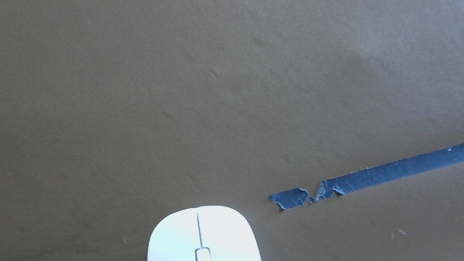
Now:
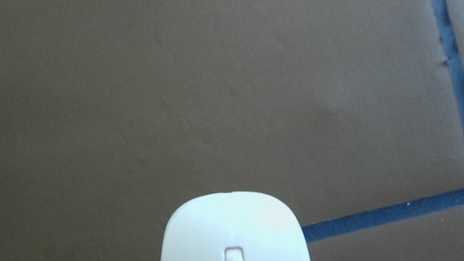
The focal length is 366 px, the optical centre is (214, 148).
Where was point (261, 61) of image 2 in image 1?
[286, 9]
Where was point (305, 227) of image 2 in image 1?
[342, 177]
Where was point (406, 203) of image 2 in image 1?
[448, 149]
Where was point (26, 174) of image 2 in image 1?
[52, 132]
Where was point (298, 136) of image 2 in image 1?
[329, 84]
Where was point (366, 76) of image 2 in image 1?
[397, 21]
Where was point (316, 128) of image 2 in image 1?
[347, 75]
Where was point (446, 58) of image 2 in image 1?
out of view
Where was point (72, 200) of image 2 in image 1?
[100, 157]
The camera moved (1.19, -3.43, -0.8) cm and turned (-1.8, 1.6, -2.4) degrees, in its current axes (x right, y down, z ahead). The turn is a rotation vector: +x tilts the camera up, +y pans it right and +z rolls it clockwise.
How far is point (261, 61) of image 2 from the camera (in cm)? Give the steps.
In image 1: (286, 9)
Lens distortion: small
Corrected for the turn = (286, 9) rotated by (1.8, -1.6, 2.4) degrees = (282, -1)
Shift in y = -1 - 61 = -62 px
Pixels from centre = -1 - 148 = -149 px
Depth = (focal length * move down - pixels from centre * move ahead) / shift = (366 * (-3.43) - (-149) * (-0.8)) / (-62) = (-1255.38 - 119.2) / (-62) = -1374.58 / (-62) = 22.2 cm
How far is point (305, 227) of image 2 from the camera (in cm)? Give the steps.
In image 1: (342, 177)
Lens distortion: small
Corrected for the turn = (342, 177) rotated by (1.8, -1.6, 2.4) degrees = (329, 170)
Shift in y = 170 - 227 = -57 px
Pixels from centre = 170 - 148 = 22 px
Depth = (focal length * move down - pixels from centre * move ahead) / shift = (366 * (-3.43) - 22 * (-0.8)) / (-57) = (-1255.38 - (-17.6)) / (-57) = -1237.78 / (-57) = 21.7 cm
